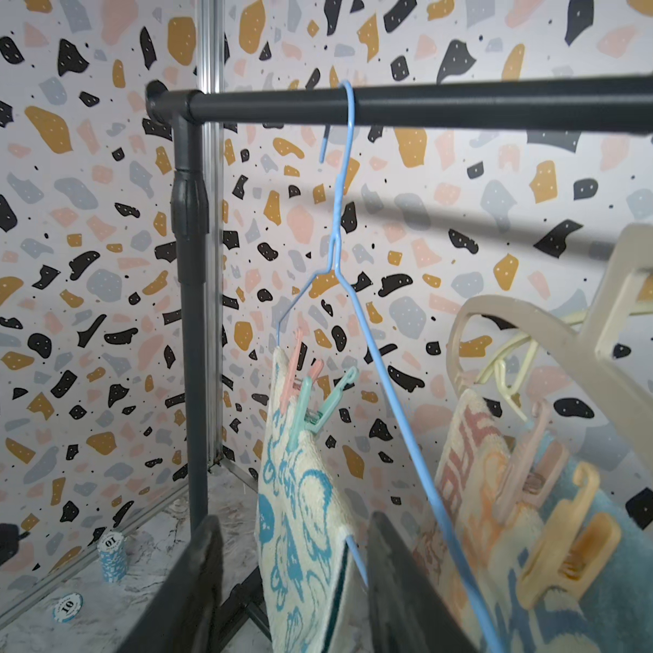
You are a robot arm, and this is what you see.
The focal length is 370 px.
### Scanning the image from left to right, would you reach the orange clothespin at (566, 563) after or before the gripper?
1. before 2. after
2.

### Which side of the gripper, from the camera's view, would an incorrect description put the orange clothespin at (566, 563) on, left or right?
1. left 2. right
1.

